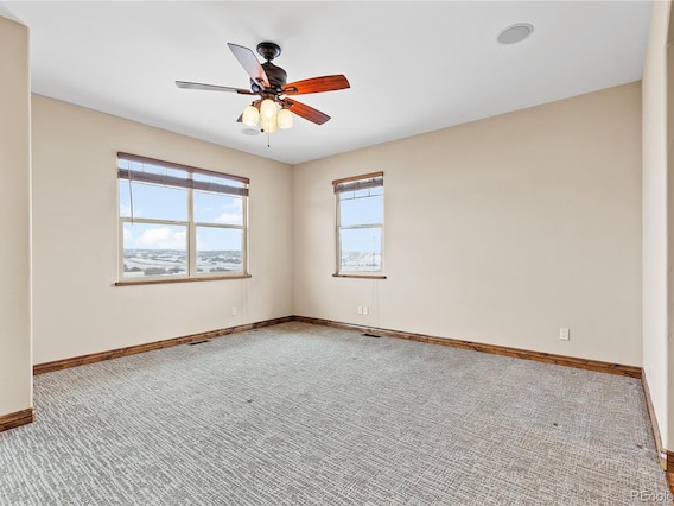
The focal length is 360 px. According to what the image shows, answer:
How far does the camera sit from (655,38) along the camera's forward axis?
2374 mm

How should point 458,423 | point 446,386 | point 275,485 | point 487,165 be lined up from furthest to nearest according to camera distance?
point 487,165
point 446,386
point 458,423
point 275,485

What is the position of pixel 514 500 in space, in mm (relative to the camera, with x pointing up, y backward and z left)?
(-1164, -1705, -833)

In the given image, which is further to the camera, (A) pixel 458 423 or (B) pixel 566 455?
(A) pixel 458 423

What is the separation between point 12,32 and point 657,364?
483cm

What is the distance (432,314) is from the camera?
4704mm

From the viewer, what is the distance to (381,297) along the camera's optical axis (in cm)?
521

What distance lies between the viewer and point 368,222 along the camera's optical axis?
17.8 ft

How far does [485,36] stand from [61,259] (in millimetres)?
4430

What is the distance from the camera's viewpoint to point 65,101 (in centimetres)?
366

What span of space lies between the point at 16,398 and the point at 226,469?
1.67 metres

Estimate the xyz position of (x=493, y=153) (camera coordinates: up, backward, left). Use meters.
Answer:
(1.17, -4.26, -1.83)

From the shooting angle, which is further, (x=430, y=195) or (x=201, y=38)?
(x=430, y=195)

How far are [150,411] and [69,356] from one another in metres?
1.74

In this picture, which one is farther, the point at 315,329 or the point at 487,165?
the point at 315,329

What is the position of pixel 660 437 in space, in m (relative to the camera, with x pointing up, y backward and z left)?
(-1.06, -2.11, -1.86)

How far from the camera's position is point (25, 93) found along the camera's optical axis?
2.46 m

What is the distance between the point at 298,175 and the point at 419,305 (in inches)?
121

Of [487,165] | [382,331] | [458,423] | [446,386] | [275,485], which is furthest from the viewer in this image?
[382,331]

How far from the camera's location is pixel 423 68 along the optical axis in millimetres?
3119

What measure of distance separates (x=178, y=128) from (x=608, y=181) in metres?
4.83

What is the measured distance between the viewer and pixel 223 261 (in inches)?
208

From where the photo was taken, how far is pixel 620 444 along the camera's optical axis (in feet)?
7.23
